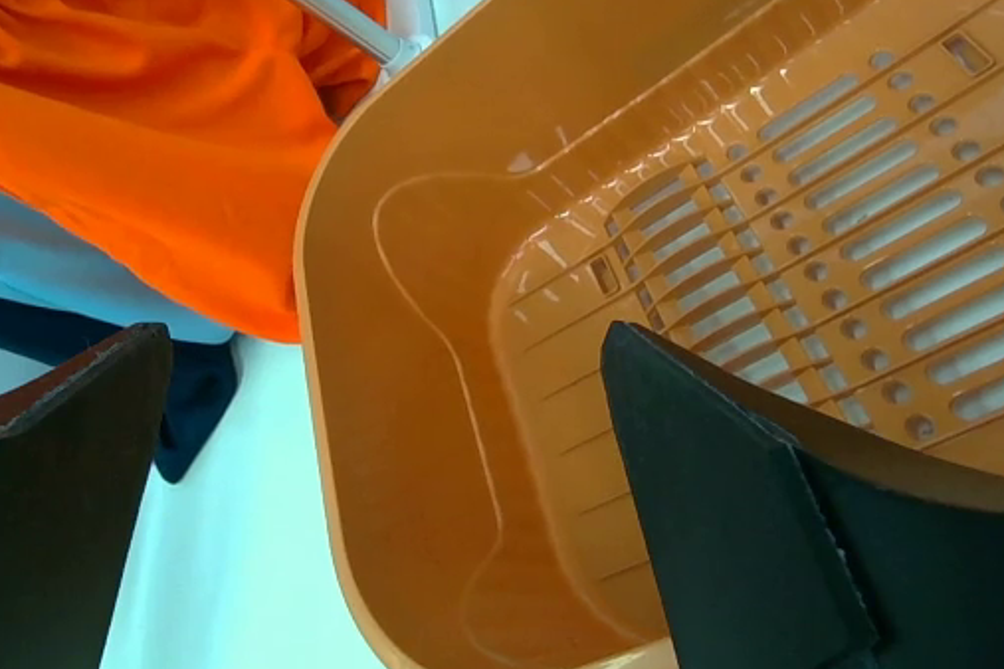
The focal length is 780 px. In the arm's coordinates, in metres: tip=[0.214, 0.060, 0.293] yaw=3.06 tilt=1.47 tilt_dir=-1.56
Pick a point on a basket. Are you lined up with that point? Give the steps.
Basket: pixel (725, 127)
Where the gripper would land, going straight down: (826, 536)
Gap right in the image ≈ 0.013 m (as if seen from straight overhead; perspective puts the point's pixel left of the landing spot)
Gap up in the image ≈ 0.203 m
Image right, in the arm's axes = (cos(yaw), sin(yaw)) = (cos(3.06), sin(3.06)) = (-0.997, 0.082)
Image up, in the arm's axes = (-sin(yaw), cos(yaw)) = (-0.082, -0.997)
Move = gap right × image right + gap up × image up = 0.013 × (-0.997, 0.082) + 0.203 × (-0.082, -0.997) = (-0.030, -0.201) m
Goal = tip + move = (0.214, 0.060) + (-0.030, -0.201) = (0.184, -0.141) m
Length of the move = √((-0.030)² + (-0.201)²) = 0.203 m
Lined up (within 0.02 m)? 0.203 ≥ 0.02, so no
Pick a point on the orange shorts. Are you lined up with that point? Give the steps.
Orange shorts: pixel (52, 38)
Where the gripper would land, going straight down: (826, 536)
Gap right in the image ≈ -0.278 m
Gap up in the image ≈ 0.287 m
Image right, in the arm's axes = (cos(yaw), sin(yaw)) = (cos(3.06), sin(3.06)) = (-0.997, 0.082)
Image up, in the arm's axes = (-sin(yaw), cos(yaw)) = (-0.082, -0.997)
Move = gap right × image right + gap up × image up = -0.278 × (-0.997, 0.082) + 0.287 × (-0.082, -0.997) = (0.254, -0.309) m
Goal = tip + move = (0.214, 0.060) + (0.254, -0.309) = (0.468, -0.249) m
Length of the move = √(0.254² + (-0.309)²) = 0.400 m
Lined up (within 0.02 m)? 0.400 ≥ 0.02, so no
